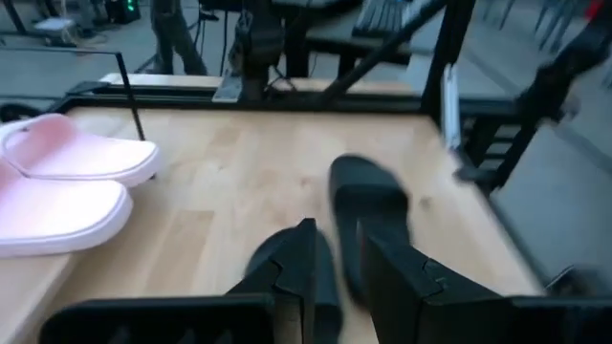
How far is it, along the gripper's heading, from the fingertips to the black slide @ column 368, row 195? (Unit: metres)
0.250 metres in the pointing direction.

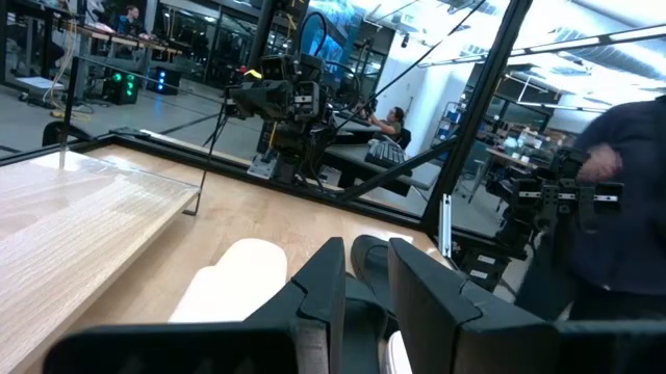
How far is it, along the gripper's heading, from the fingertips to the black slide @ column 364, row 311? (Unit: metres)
0.183 metres in the pointing direction.

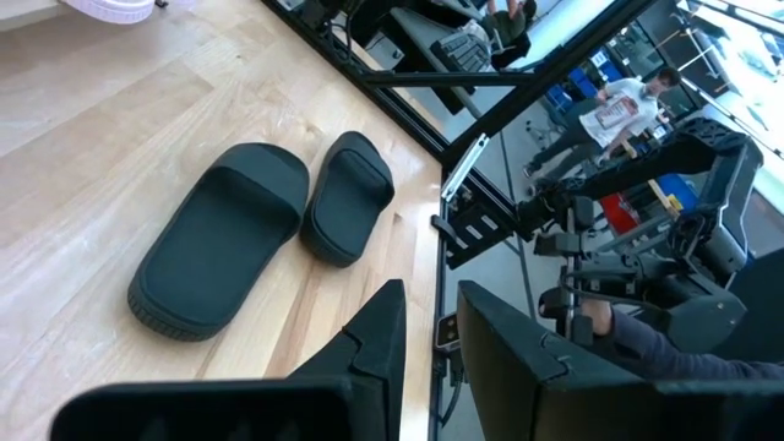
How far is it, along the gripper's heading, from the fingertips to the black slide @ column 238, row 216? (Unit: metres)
0.230 metres in the pointing direction.

